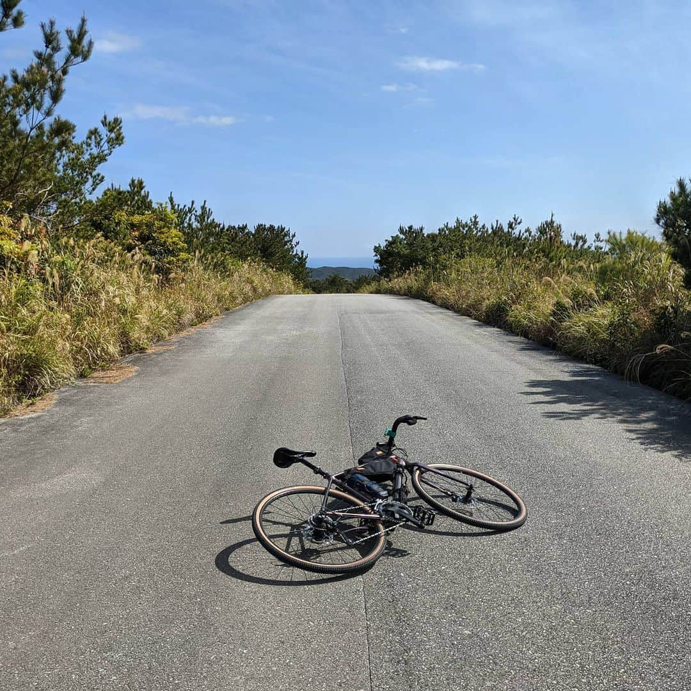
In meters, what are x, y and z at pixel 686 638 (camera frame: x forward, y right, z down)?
(2.88, 1.56, 1.34)

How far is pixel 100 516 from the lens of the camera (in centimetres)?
425

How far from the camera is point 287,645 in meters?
2.81

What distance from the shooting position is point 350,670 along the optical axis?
265cm

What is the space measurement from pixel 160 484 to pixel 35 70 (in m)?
8.32

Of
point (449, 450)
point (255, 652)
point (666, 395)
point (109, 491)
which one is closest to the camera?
point (255, 652)

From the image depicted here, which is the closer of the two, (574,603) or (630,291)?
(574,603)

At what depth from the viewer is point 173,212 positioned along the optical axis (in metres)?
17.8

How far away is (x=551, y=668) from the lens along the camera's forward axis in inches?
105

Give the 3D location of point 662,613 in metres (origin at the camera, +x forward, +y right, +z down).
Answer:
(3.09, 1.55, 1.31)

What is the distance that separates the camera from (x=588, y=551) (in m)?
3.73

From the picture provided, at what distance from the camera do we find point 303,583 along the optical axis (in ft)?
11.2

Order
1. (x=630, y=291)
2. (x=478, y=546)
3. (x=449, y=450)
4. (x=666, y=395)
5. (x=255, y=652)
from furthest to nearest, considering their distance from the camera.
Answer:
(x=630, y=291)
(x=666, y=395)
(x=449, y=450)
(x=478, y=546)
(x=255, y=652)

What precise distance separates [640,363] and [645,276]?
351 centimetres

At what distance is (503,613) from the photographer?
3.07 meters

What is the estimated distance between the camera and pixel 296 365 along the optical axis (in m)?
9.99

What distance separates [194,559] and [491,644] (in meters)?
1.72

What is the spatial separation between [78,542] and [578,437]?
4488 mm

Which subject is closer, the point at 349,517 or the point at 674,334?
the point at 349,517

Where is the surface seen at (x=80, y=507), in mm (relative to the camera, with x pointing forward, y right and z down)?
(4406, -1855, 1135)

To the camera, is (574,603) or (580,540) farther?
(580,540)

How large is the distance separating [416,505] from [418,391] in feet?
12.2

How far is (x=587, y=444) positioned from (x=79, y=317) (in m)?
7.69
